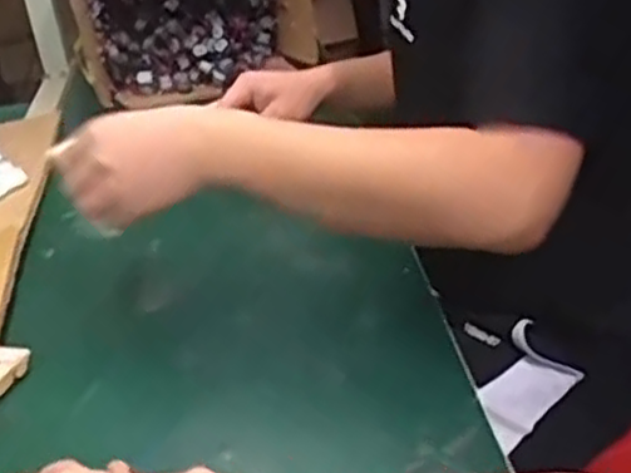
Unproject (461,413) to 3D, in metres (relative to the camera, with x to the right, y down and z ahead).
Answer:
(0.103, 0.125, 0.630)

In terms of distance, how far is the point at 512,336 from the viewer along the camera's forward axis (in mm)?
853

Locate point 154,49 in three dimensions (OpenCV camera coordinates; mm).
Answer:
(-215, -251, 1212)

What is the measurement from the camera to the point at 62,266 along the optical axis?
0.852 metres

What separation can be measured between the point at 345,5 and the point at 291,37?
1.582 metres

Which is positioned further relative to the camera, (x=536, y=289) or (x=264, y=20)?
(x=264, y=20)

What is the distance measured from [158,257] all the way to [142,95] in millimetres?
416

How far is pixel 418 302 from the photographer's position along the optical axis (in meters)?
0.710

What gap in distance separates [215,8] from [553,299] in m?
0.662

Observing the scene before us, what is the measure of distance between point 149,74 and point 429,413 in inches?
29.02

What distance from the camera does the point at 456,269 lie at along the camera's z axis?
0.860 m

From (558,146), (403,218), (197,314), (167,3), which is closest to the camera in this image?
(558,146)

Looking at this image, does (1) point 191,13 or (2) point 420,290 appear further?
(1) point 191,13

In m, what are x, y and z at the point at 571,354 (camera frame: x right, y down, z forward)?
(0.247, 0.114, 0.855)

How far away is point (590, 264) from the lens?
867 mm

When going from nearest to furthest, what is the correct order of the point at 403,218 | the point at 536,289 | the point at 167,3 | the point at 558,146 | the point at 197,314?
the point at 558,146
the point at 403,218
the point at 197,314
the point at 536,289
the point at 167,3

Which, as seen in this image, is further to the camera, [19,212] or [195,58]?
[195,58]

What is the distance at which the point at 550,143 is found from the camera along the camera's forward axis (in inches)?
24.29

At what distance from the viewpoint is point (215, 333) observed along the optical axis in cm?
76.1

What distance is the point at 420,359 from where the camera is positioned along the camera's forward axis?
672 mm

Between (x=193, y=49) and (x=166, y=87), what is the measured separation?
63mm

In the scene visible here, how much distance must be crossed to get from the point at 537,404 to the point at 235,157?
1.257 feet

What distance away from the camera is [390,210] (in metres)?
0.682
